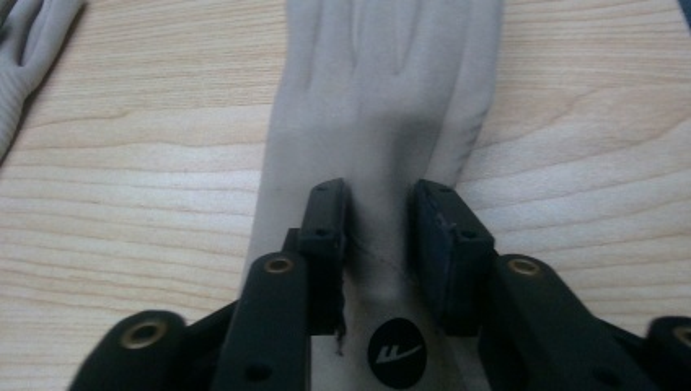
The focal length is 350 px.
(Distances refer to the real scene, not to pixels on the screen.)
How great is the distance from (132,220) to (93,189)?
0.027 meters

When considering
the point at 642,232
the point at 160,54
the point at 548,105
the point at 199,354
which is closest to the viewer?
the point at 199,354

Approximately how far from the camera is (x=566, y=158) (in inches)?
4.62

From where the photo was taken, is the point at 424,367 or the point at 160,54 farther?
the point at 160,54

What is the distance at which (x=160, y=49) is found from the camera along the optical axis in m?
0.173

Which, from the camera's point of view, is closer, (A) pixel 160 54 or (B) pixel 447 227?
(B) pixel 447 227

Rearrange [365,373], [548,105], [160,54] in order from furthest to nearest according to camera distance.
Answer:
[160,54]
[548,105]
[365,373]

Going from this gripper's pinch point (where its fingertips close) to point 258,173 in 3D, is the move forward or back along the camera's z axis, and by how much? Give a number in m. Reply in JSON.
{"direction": "forward", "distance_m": 0.023}

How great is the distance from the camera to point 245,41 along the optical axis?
6.49 inches

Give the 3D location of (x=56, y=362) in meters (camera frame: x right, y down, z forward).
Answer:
(-0.099, 0.057, 0.121)

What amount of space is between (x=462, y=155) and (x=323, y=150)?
4.3cm

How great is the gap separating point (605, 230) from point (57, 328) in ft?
0.613

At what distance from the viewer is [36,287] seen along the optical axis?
0.134 meters

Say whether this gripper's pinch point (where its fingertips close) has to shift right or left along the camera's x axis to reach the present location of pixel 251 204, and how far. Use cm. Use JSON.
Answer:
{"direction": "left", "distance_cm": 4.3}

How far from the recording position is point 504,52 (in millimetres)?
137

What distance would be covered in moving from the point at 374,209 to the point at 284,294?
1.67 inches

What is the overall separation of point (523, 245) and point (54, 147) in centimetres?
19.8

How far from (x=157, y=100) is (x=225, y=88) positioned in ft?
0.109

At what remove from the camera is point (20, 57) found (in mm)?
172

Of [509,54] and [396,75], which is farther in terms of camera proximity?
[509,54]

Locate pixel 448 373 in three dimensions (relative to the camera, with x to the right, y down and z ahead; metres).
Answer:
(0.025, 0.042, 0.084)

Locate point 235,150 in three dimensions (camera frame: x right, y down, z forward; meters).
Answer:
(-0.044, -0.018, 0.142)

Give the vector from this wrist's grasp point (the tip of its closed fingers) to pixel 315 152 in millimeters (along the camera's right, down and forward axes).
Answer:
(-18, -23, 3)

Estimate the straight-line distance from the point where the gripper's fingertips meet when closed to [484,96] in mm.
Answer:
54

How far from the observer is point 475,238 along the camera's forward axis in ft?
0.235

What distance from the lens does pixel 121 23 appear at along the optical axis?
18.6 centimetres

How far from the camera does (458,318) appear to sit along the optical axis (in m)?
0.077
